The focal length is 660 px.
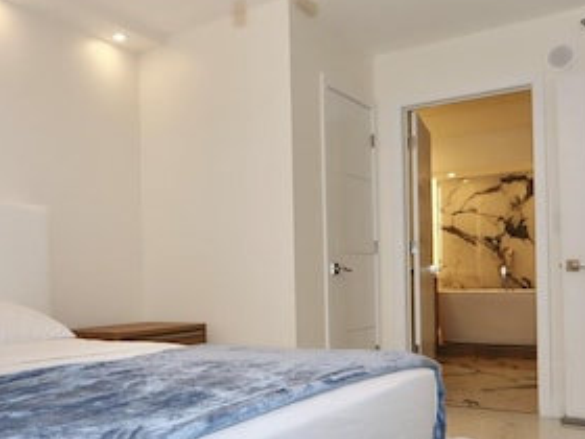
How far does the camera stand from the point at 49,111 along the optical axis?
3.70 meters

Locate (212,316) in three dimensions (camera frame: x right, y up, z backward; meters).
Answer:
(-0.51, -0.61, -4.10)

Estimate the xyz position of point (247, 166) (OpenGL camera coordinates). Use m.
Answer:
(-0.29, 0.32, -4.01)

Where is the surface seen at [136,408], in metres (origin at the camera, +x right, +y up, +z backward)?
(-0.32, -0.38, -1.31)

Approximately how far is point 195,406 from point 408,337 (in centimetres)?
365

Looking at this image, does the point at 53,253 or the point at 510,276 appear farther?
the point at 510,276

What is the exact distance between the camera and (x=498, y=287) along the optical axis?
765 cm

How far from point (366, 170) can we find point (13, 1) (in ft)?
8.50

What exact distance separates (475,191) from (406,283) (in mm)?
3304

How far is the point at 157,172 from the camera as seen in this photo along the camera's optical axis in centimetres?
434

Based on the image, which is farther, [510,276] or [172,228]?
[510,276]

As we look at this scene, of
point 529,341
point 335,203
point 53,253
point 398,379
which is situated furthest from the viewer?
point 529,341

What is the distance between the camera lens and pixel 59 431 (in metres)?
1.07

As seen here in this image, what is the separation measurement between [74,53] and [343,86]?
1788mm

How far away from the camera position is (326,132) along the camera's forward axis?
14.1 feet

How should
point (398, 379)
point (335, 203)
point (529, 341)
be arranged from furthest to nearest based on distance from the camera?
point (529, 341)
point (335, 203)
point (398, 379)

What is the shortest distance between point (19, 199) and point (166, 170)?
1.09 m

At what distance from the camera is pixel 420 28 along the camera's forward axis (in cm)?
452

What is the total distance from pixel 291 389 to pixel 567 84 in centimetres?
339

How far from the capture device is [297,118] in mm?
3963

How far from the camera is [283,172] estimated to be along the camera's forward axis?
153 inches

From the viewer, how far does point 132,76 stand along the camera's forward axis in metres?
4.40

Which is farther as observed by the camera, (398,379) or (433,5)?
(433,5)
